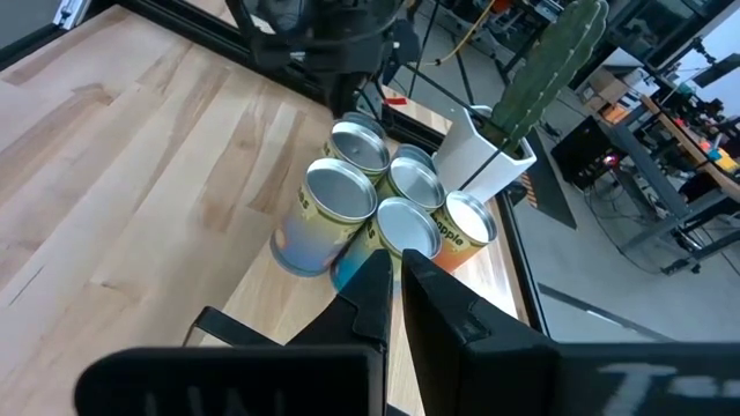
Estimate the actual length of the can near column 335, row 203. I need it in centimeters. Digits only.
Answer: 11.2
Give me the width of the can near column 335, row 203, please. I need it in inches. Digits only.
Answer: 2.3
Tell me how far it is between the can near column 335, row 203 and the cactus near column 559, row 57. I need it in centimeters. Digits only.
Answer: 36.8
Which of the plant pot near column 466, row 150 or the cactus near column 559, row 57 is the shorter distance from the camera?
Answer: cactus
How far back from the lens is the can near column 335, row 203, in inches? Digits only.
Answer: 12.1
